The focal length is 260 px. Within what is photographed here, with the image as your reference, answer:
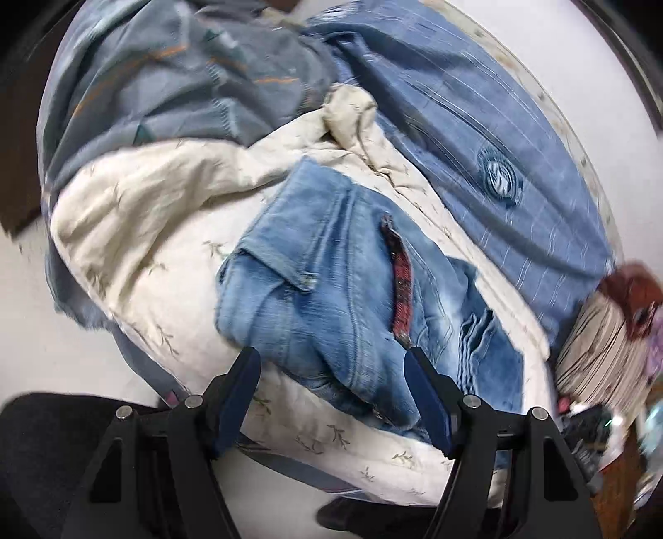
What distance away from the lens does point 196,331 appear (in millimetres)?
140

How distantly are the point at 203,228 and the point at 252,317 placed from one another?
0.094 m

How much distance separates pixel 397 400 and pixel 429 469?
126mm

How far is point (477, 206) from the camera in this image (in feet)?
1.577

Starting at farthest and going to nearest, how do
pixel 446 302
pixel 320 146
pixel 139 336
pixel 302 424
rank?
pixel 320 146 → pixel 446 302 → pixel 302 424 → pixel 139 336

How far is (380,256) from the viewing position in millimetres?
195

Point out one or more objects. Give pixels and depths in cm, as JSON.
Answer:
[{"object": "jeans", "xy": [331, 290], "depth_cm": 15.2}, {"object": "red strip", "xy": [400, 282], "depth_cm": 19.5}]

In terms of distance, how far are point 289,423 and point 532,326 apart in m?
0.622

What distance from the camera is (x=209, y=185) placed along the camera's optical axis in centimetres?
16.0

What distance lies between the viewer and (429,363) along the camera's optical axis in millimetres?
98

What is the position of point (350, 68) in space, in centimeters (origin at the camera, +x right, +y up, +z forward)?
(4.3, 45.1, 38.8)

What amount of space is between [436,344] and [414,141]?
43.8 centimetres

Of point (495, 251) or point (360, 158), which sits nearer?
point (360, 158)

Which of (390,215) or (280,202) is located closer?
(280,202)

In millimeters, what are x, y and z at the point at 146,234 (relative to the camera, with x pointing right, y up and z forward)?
(-111, 31, 123)

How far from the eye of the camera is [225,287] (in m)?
0.124

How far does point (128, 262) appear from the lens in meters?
0.119

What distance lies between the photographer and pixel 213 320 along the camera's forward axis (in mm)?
148
